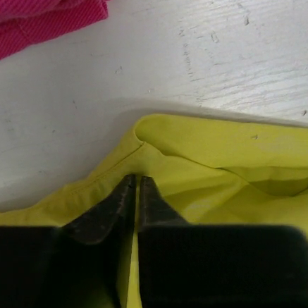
The left/right displacement of the fabric at 161,145 relative to the tool tip is 12mm right.
The fabric at 161,145 lies at roughly 157mm from the camera.
